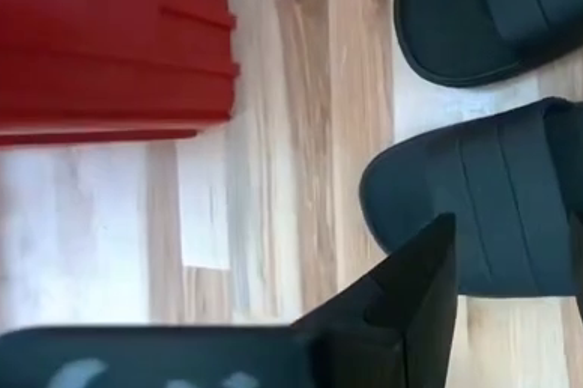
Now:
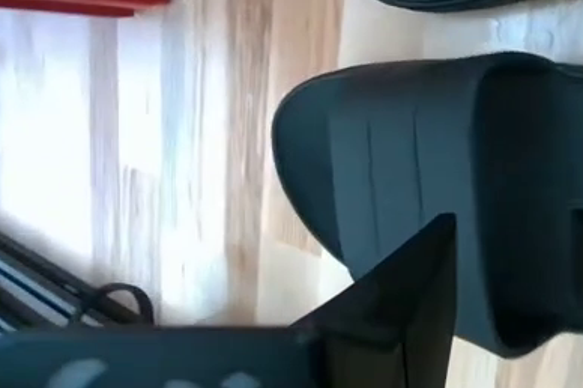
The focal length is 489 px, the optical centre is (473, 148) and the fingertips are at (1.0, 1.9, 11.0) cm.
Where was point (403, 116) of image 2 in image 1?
[488, 152]
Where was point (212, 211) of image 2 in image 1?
[287, 284]
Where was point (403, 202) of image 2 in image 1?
[503, 218]
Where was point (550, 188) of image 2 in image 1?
out of view
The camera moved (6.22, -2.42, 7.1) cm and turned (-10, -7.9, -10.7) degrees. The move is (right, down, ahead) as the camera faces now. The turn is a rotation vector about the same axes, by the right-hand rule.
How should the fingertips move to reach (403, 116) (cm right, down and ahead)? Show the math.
Match in image 1: (488, 152)
Lens distortion: small
Without the rotation = (488, 152) rotated by (10, 7.9, 10.7) degrees = (564, 75)
Disparity in x = 564 - 403 = 161 px
Pixels from centre = 564 - 473 = 91 px
Depth = (focal length × move right - pixels from centre × move ahead) / disparity = (489 × 6.22 - 91 × 7.1) / 161 = (3041.58 - 646.1) / 161 = 2395.48 / 161 = 14.9 cm
Right of the camera = (x - centre x) × depth / focal length = (403 - 473) × 14.9 / 489 = -2.1 cm
Down from the camera = (y - centre y) × depth / focal length = (116 - 148) × 14.9 / 489 = -1.0 cm
From the fingertips = (right, down, depth) - fingertips = (-2.1, -1.0, 14.9) - (1.0, 1.9, 11.0) = (-3.1, -2.9, 3.9) cm
Between the fingers? no
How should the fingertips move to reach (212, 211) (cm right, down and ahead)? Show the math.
Match in image 1: (287, 284)
Lens distortion: small
Without the rotation = (287, 284) rotated by (10, 7.9, 10.7) degrees = (352, 164)
Disparity in x = 352 - 212 = 140 px
Pixels from centre = 352 - 473 = -121 px
Depth = (focal length × move right - pixels from centre × move ahead) / disparity = (489 × 6.22 - (-121) × 7.1) / 140 = (3041.58 - (-859.1)) / 140 = 3900.68 / 140 = 27.9 cm
Right of the camera = (x - centre x) × depth / focal length = (212 - 473) × 27.9 / 489 = -14.9 cm
Down from the camera = (y - centre y) × depth / focal length = (211 - 148) × 27.9 / 489 = 3.6 cm
From the fingertips = (right, down, depth) - fingertips = (-14.9, 3.6, 27.9) - (1.0, 1.9, 11.0) = (-15.9, 1.7, 16.9) cm
Between the fingers? no
